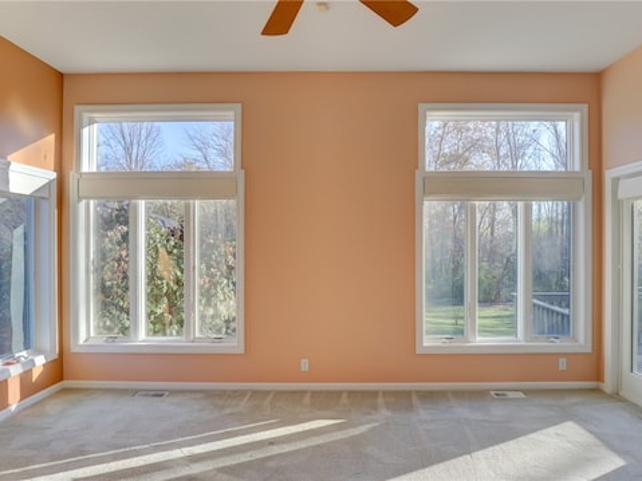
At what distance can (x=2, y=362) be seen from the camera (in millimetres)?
3867

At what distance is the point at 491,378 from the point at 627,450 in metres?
1.41

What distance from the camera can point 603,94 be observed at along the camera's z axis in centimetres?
433

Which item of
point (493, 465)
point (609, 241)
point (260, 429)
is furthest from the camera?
point (609, 241)

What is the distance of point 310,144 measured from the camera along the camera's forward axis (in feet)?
14.5

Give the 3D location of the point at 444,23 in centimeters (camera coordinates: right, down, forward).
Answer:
(94, -166, 343)

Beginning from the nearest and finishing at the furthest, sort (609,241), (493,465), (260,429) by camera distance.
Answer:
(493,465)
(260,429)
(609,241)

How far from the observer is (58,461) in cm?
301

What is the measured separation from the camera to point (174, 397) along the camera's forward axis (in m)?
4.23

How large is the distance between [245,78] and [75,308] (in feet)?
9.29

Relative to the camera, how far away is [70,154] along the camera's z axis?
14.9ft

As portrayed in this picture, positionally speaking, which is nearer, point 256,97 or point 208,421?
point 208,421

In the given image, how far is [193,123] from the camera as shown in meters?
4.62

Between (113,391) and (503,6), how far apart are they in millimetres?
4705

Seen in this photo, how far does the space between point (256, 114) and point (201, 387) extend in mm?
2732

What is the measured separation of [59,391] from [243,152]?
2.92 meters

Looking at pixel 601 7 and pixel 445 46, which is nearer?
pixel 601 7

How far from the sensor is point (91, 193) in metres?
4.50

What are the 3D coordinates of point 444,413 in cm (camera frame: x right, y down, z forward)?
(103, 145, 376)

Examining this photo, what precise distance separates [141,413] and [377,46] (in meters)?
3.70

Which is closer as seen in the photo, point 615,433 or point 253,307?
point 615,433

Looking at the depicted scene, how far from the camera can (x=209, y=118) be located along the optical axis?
4593mm

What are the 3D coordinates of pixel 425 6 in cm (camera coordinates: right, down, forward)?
(74, -166, 319)
